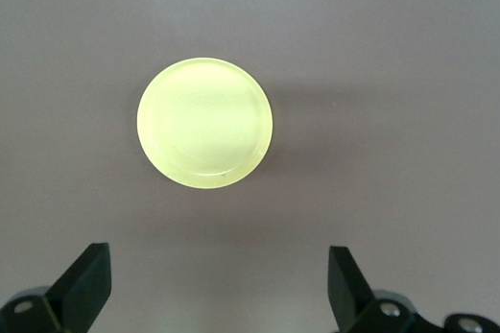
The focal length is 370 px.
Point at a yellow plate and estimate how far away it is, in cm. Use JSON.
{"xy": [204, 116], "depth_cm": 52.3}
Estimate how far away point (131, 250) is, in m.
0.575
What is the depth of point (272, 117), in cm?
52.5
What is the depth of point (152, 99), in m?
0.510
